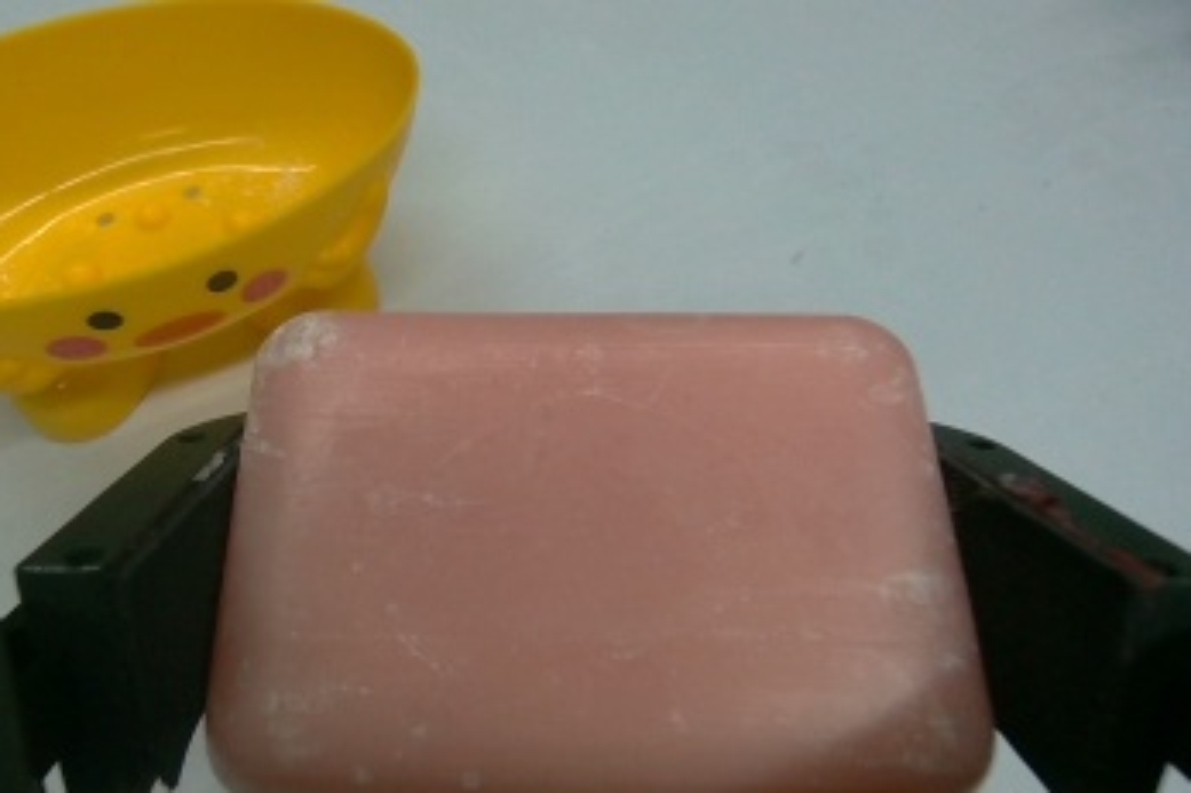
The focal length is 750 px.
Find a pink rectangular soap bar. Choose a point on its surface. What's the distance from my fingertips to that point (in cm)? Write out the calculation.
Where the fingertips would meet: at (561, 462), depth ≈ 11.4 cm
Pink rectangular soap bar: at (595, 592), depth ≈ 7.2 cm
Forward = object depth − fingertip depth = 7.2 − 11.4 = -4.2 cm
Right of the fingertips ≈ 0.0 cm
Down from the fingertips ≈ 1.0 cm
Distance = √(forward² + right² + down²) = √((-4.2)² + 0.0² + 1.0²) = 4.3 cm
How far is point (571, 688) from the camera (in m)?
0.069
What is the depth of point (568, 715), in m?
0.068
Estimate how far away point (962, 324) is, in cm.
19.7
